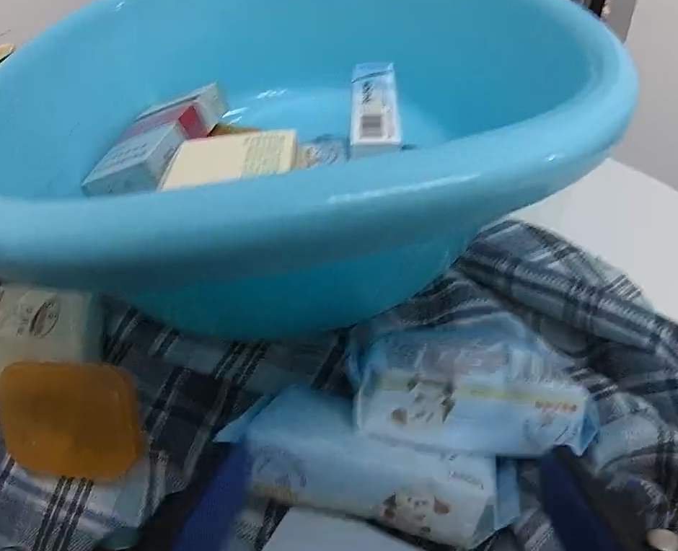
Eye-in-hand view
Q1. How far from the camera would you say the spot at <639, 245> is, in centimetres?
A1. around 26.3 cm

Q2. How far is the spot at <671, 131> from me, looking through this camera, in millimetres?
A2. around 1115 mm

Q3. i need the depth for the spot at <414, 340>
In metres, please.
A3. around 0.140 m

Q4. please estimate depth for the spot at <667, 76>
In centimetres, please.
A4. around 100.7 cm

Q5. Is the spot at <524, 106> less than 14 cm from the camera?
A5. no

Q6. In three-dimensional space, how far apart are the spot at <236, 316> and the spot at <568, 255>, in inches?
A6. around 6.7 in

